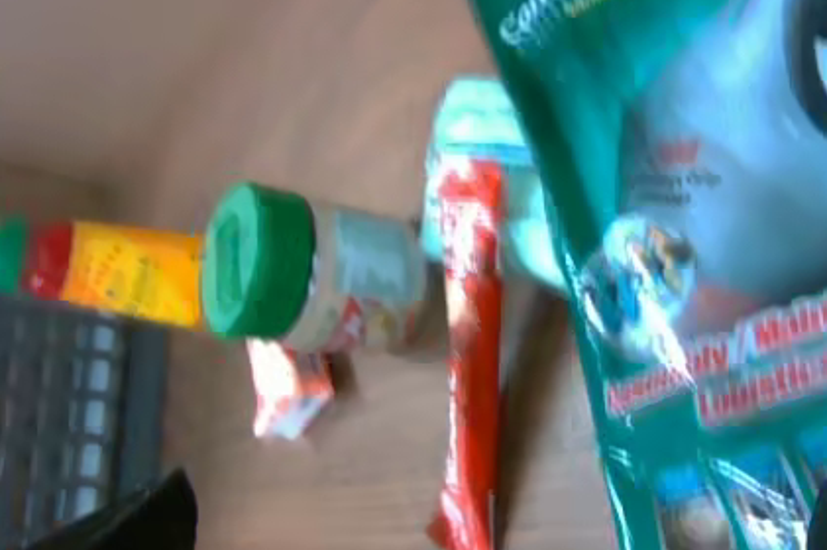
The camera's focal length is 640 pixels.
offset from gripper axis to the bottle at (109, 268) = left: 220 mm; down: 71 mm
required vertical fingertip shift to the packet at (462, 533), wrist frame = down: 119 mm
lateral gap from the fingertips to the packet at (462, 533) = left: 16 mm
